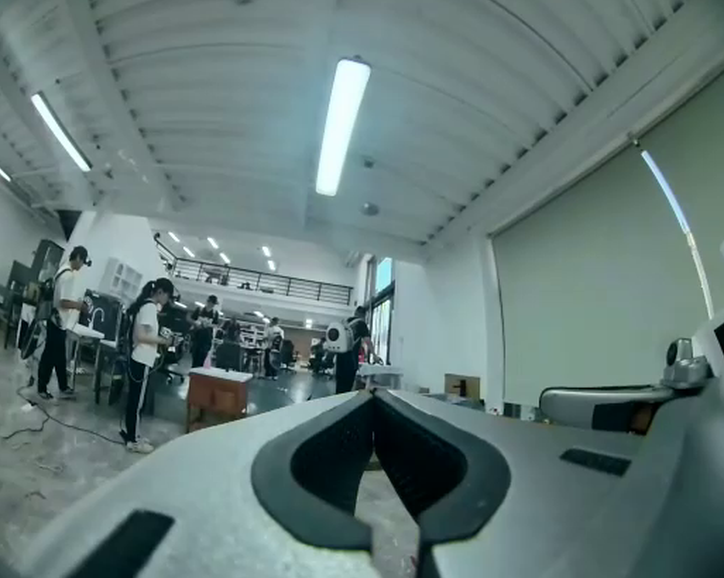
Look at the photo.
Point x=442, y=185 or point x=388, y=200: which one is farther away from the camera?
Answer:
point x=388, y=200
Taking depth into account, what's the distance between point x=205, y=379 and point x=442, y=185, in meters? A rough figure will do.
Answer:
3.2
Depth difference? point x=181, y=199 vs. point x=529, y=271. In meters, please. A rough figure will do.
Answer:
0.7
